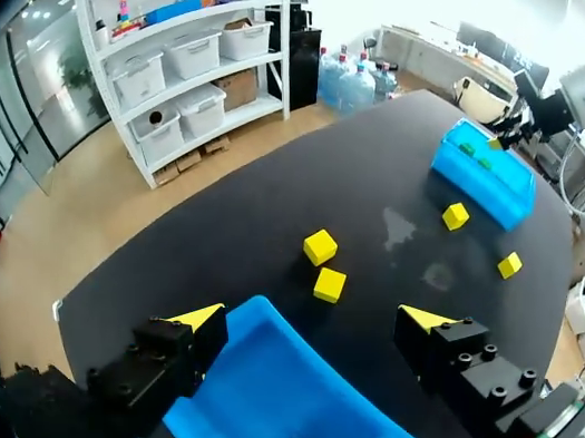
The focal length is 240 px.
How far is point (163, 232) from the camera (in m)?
0.316
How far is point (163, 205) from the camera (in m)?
1.219
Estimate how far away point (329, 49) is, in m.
1.890
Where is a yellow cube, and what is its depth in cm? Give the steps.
Location: (320, 246)
Opposite edges: (311, 235), (328, 259)
Apparent size = √((328 − 311)² + (259 − 235)²) = 29 px
Physical size ≈ 3.6 cm
Distance from the camera = focal length × physical size ÷ apparent size = 240 × 3.6 ÷ 29 = 29.8 cm
